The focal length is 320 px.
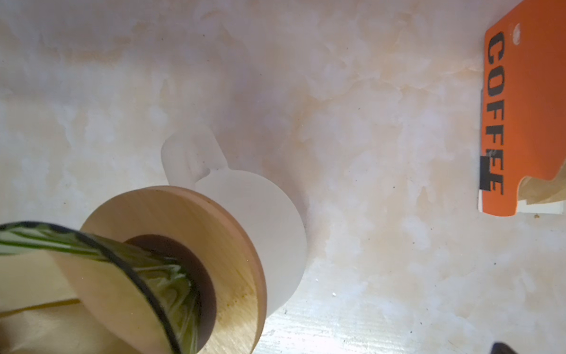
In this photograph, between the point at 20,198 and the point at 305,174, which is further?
the point at 20,198

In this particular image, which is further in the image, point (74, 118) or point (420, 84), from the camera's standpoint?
point (74, 118)

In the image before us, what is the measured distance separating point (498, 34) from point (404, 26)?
58 millimetres

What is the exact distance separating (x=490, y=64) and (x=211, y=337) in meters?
0.212

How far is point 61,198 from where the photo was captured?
0.297 meters

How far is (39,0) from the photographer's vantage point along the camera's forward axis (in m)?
0.282

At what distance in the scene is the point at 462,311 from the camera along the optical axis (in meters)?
0.211

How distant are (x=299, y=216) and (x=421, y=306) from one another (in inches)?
4.27

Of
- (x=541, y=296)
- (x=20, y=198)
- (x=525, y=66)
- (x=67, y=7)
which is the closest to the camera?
(x=525, y=66)

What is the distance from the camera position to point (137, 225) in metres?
0.159

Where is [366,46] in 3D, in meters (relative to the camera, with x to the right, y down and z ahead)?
(0.058, -0.084, 0.213)

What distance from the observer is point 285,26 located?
0.748ft

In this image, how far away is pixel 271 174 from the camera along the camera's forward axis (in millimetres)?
242

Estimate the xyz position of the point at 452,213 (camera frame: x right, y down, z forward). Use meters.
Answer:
(0.118, 0.023, 0.207)

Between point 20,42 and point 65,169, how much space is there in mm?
100

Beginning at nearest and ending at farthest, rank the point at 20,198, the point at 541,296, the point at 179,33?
the point at 541,296 → the point at 179,33 → the point at 20,198

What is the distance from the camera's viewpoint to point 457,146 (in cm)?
20.2

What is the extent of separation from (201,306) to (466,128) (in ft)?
0.616

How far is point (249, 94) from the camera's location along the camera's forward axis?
240 millimetres

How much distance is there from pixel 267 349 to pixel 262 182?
126 millimetres

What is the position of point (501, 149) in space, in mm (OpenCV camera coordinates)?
(128, -15, 169)

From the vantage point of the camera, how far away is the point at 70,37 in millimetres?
278
